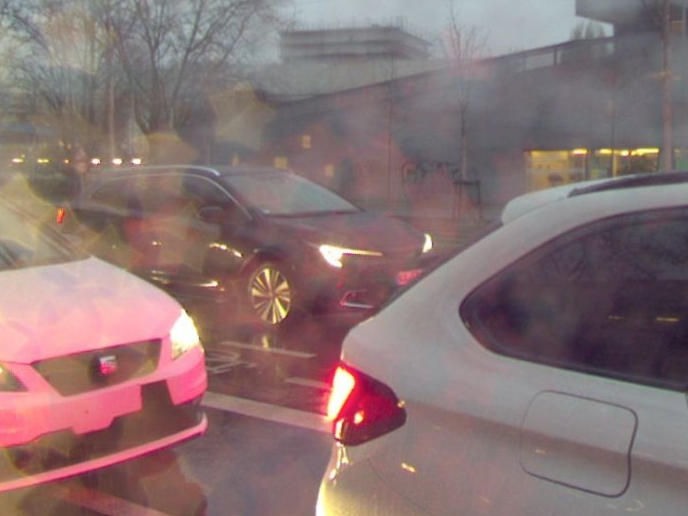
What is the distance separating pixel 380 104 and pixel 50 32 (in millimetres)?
26154

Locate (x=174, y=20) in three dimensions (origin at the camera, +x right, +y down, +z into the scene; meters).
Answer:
(-12.32, -16.86, 71.90)

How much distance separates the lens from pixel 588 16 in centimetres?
4373

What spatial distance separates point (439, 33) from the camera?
1009 inches

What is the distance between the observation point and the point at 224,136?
6229 cm

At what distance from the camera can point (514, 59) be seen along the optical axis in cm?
4665

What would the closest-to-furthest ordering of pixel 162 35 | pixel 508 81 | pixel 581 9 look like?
pixel 581 9, pixel 508 81, pixel 162 35

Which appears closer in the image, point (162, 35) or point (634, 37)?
point (634, 37)

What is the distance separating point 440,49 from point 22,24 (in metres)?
46.3

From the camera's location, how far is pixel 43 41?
214 feet

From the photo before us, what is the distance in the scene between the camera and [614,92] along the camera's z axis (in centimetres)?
4308

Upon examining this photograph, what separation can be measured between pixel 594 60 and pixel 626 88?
2063 millimetres

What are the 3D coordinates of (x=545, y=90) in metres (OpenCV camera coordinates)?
(9.39, -7.59, 45.66)

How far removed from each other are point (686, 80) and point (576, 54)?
4981mm

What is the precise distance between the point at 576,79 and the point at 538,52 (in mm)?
2402

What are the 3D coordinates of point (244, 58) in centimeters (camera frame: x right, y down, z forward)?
(-776, -1514, 7726)

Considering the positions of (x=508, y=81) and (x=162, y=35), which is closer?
(x=508, y=81)

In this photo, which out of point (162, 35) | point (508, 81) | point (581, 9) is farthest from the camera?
point (162, 35)

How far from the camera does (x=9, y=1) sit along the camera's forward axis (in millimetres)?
71881

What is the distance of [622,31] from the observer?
46.3m

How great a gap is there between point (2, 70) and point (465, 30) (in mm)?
45228

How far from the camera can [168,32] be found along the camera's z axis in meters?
72.8
